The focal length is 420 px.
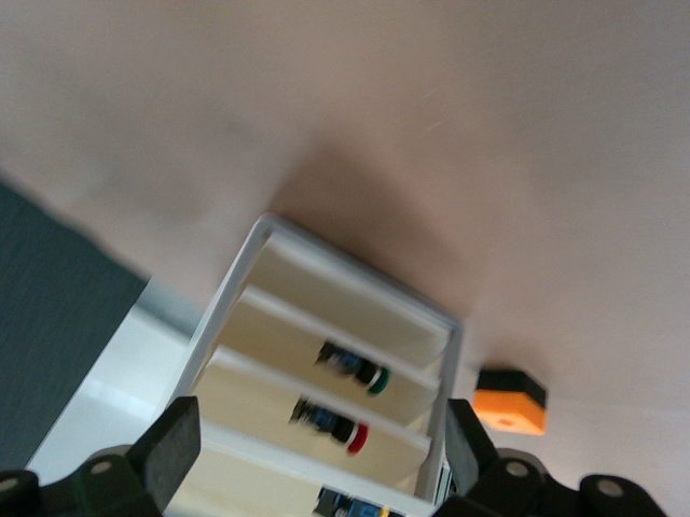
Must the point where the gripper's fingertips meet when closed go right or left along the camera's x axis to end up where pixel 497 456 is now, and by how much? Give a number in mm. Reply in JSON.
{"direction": "right", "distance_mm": 52}

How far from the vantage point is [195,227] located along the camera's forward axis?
1.796 ft

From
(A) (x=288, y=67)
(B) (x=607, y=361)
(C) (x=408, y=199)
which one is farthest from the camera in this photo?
(B) (x=607, y=361)

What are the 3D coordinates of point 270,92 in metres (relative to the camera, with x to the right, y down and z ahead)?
(-0.059, -0.129, 0.313)

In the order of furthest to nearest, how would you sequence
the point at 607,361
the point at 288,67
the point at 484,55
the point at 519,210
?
the point at 607,361 > the point at 519,210 > the point at 288,67 > the point at 484,55

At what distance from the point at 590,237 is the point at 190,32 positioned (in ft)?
1.101

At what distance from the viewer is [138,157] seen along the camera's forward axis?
1.485 feet

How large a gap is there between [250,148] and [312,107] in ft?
0.290

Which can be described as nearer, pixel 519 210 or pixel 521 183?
pixel 521 183

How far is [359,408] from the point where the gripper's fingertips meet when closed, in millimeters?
280

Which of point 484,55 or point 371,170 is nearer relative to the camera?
point 484,55

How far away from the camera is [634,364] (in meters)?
0.464

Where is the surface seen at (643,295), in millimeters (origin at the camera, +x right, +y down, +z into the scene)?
(258, 29, 363)

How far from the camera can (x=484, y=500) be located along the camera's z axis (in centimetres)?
9.0

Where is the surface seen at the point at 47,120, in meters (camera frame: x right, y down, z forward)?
(-0.326, -0.155, 0.449)

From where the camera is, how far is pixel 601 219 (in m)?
0.307

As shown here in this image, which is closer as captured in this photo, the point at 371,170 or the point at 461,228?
the point at 371,170

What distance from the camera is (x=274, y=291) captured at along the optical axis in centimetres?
45.2

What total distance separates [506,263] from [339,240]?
0.570 ft

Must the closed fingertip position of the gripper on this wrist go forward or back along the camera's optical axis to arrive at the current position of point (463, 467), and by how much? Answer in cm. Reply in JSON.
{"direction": "back", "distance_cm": 3.7}

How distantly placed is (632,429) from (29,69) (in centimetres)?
87.5

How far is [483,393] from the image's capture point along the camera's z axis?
61.3cm

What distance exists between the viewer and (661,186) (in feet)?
0.880

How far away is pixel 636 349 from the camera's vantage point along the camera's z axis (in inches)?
17.21

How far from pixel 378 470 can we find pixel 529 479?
1.242 feet

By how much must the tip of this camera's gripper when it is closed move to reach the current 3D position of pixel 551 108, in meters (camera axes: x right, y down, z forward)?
(0.133, -0.156, 0.085)

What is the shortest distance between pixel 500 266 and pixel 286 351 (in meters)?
0.234
